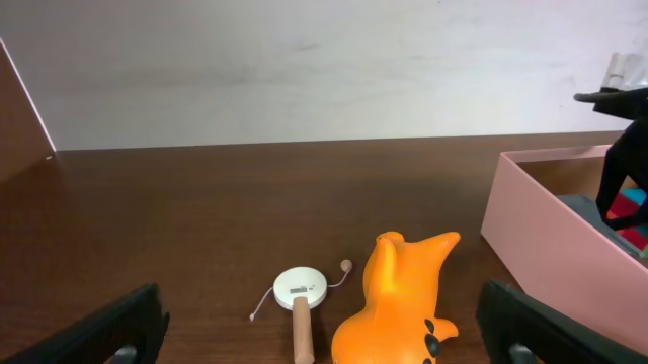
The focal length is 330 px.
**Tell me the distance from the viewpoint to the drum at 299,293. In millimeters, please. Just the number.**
299

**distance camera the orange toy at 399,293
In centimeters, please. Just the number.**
23.2

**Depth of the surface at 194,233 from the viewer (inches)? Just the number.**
15.8

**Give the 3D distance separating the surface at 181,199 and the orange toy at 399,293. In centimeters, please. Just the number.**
35.4

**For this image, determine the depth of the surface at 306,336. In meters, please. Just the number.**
0.256

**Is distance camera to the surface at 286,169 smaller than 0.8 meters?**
yes

